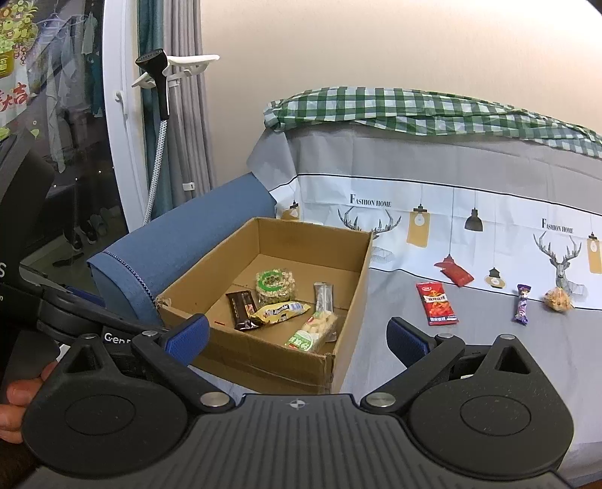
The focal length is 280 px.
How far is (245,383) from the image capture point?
389 mm

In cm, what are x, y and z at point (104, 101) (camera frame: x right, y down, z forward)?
(-82.7, -64.0, 86.4)

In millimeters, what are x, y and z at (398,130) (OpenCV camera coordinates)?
(285, -344, 715)

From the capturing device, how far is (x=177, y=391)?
6.0 centimetres

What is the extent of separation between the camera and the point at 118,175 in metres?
1.032

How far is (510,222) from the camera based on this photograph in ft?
2.054

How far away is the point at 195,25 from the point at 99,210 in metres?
1.161

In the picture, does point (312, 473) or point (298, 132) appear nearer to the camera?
point (312, 473)

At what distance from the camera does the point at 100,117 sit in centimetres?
100.5

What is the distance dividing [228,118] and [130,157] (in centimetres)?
47.3

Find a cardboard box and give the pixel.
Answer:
(350,293)

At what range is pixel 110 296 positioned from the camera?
1.387 ft

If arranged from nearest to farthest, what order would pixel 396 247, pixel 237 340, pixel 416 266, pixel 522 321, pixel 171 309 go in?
pixel 237 340 < pixel 171 309 < pixel 522 321 < pixel 416 266 < pixel 396 247

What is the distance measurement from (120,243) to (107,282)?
96 millimetres

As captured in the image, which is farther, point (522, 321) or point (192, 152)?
point (192, 152)

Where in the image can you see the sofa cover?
(426, 348)

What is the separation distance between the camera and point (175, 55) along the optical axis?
2.795ft

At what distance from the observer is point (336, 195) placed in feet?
2.725

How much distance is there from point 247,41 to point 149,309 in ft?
3.520
